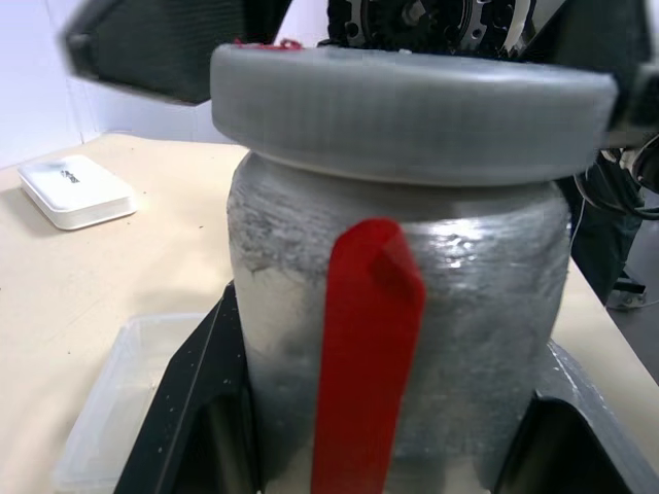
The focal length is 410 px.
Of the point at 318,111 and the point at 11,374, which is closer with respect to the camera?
the point at 318,111

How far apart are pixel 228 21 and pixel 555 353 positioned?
8.1cm

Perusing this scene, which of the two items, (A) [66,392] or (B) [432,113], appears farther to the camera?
(A) [66,392]

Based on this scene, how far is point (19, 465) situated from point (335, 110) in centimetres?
25.9

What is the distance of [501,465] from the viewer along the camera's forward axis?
0.209ft

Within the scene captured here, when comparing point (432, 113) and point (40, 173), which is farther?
point (40, 173)

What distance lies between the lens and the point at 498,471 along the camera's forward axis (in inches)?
2.52

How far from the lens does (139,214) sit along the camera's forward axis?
47.1 centimetres

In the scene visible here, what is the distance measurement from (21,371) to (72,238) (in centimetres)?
19.1

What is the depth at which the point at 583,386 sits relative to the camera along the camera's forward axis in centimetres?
6.2

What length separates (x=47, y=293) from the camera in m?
0.343

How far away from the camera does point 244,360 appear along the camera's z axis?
63mm

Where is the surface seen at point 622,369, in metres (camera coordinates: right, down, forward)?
(0.207, 0.086, 0.284)

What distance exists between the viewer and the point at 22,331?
0.301 m

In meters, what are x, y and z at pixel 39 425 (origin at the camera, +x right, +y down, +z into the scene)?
(-0.167, 0.102, 0.231)

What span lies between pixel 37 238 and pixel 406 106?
0.488 meters

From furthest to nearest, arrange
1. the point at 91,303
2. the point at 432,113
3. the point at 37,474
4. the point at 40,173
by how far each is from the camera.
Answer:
the point at 40,173 → the point at 91,303 → the point at 37,474 → the point at 432,113

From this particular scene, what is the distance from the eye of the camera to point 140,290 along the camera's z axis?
34.7 cm

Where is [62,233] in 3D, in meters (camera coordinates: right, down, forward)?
(-0.289, -0.017, 0.433)

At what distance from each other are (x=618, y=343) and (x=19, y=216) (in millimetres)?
616

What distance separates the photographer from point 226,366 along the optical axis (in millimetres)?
62

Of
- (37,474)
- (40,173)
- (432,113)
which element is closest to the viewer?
(432,113)

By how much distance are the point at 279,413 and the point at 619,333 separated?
13.93 inches
